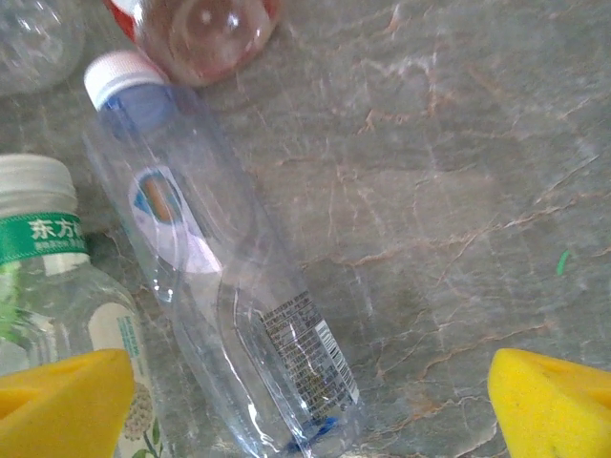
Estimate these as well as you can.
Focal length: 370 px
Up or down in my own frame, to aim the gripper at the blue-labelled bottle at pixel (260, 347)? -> Down.
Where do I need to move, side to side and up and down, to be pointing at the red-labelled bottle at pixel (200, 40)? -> Left by 4.9 cm, then up by 7.5 cm.
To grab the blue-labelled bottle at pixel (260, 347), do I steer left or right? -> Left.
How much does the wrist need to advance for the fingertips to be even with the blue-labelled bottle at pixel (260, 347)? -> ~3.7 cm.
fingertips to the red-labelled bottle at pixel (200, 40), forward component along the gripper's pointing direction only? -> ~11.6 cm.
